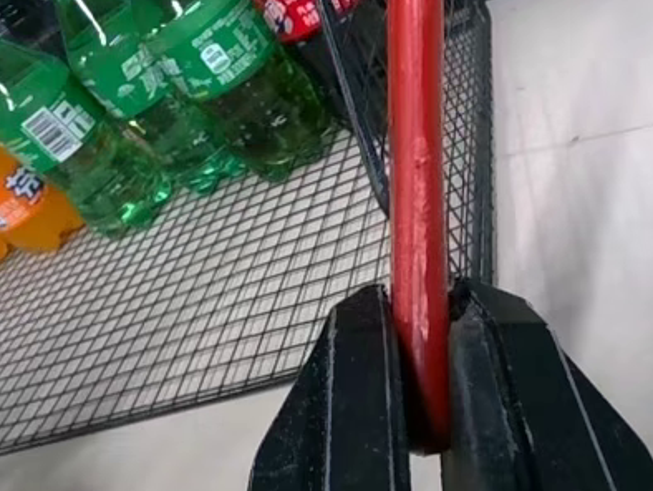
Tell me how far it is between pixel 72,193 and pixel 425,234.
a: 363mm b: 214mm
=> a
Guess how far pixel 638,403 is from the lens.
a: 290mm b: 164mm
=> b
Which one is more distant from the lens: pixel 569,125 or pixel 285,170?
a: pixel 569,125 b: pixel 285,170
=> b
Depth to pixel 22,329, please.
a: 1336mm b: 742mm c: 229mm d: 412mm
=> d
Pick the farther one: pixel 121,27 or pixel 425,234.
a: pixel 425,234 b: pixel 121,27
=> b
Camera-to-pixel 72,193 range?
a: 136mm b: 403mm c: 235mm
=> b
